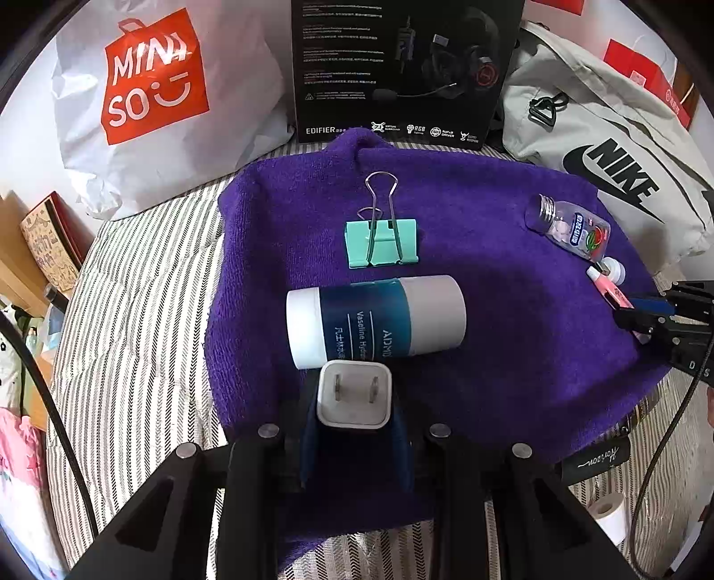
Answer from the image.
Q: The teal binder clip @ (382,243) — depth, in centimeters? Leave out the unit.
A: 15.2
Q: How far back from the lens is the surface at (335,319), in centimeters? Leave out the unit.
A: 10.4
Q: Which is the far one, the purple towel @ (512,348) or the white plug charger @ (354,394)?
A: purple towel
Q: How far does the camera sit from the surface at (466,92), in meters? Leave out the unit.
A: 0.190
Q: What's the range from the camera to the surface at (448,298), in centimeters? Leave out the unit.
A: 11.0
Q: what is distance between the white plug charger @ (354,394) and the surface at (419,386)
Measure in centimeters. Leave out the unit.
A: 4.3
